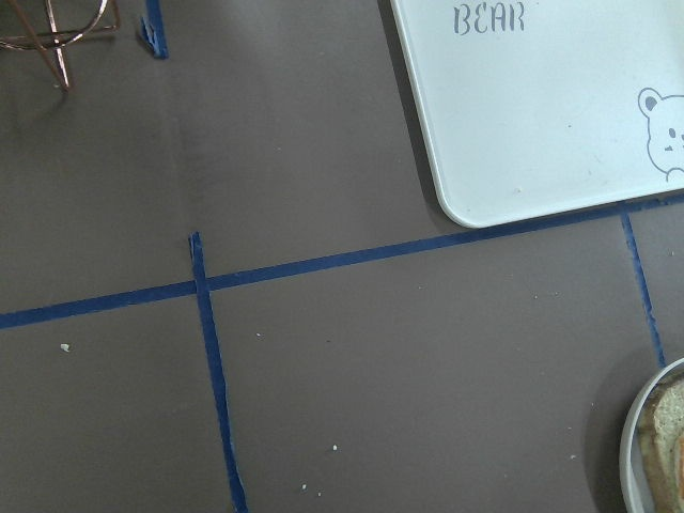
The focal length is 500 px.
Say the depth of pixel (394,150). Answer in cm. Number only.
42.1
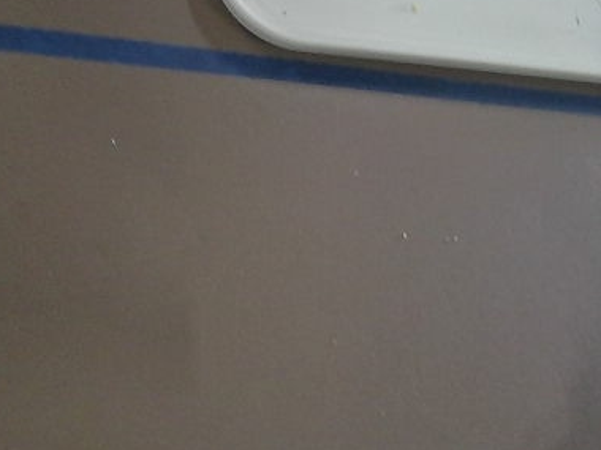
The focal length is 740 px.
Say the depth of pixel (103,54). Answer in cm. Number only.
25.8
